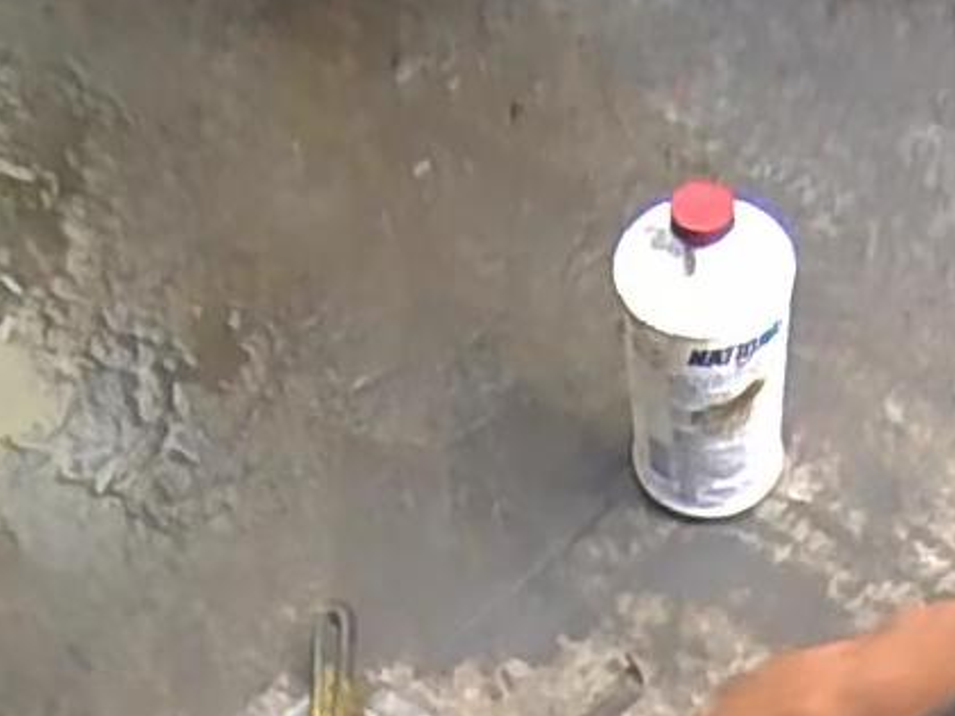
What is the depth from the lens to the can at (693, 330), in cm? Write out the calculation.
Opposite edges: (702, 178), (702, 522)
Real size across the line of sight ~ 18.3 cm
Size in the image = 522 - 178 = 344 px
Focal length ~ 1430 px
Distance = focal length * real size / size in the image = 1430 * 18.3 / 344 = 76.1 cm
